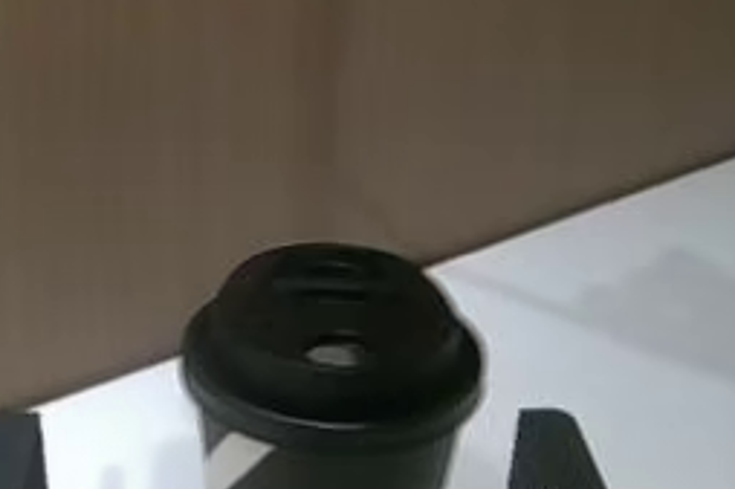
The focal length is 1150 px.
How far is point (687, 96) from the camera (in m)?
0.708
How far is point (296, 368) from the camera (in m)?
0.302
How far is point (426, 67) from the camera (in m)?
0.550
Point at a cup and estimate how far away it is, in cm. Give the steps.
Position in the image: (328, 484)
Edges: (189, 393), (446, 480)
Span in pixels = sqrt((446 - 189)**2 + (480 - 393)**2) = 271 px
Real span ~ 7.6 cm
Depth = focal length * real span / span in pixels = 1150 * 7.6 / 271 = 32.3 cm
